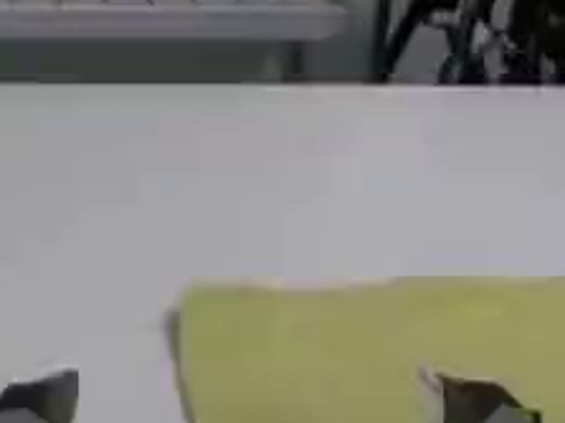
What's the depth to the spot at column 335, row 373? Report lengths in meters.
0.330 m or so.
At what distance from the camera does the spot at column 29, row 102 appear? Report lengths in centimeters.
About 56.5 cm from the camera.
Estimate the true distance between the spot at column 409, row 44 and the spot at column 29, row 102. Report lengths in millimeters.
I get 1005 mm.
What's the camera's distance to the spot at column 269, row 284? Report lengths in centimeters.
About 38.5 cm.
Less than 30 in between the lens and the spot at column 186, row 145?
yes
